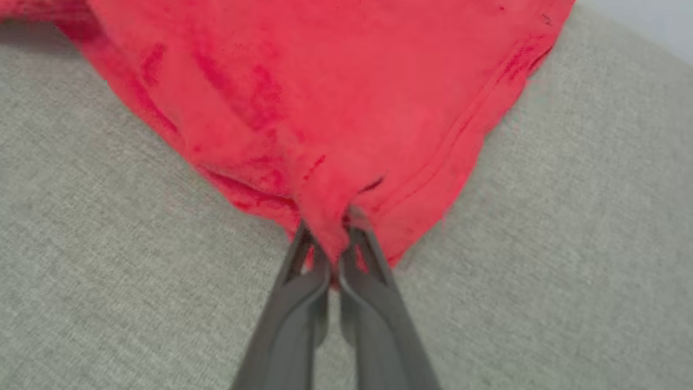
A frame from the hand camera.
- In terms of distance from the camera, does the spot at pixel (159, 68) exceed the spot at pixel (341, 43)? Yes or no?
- no
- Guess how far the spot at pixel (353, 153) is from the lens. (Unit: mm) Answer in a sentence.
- That's 186 millimetres.
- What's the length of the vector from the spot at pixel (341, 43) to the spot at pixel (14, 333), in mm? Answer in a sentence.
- I get 184 millimetres.
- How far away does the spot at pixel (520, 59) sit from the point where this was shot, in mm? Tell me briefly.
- Somewhere near 235 millimetres.
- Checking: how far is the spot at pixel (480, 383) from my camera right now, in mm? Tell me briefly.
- Depth: 161 millimetres.
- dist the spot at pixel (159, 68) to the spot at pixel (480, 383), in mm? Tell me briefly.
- About 184 millimetres.
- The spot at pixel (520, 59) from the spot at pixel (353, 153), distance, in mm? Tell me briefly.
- About 117 millimetres apart.
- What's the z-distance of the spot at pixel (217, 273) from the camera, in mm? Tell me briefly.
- Close to 158 millimetres.
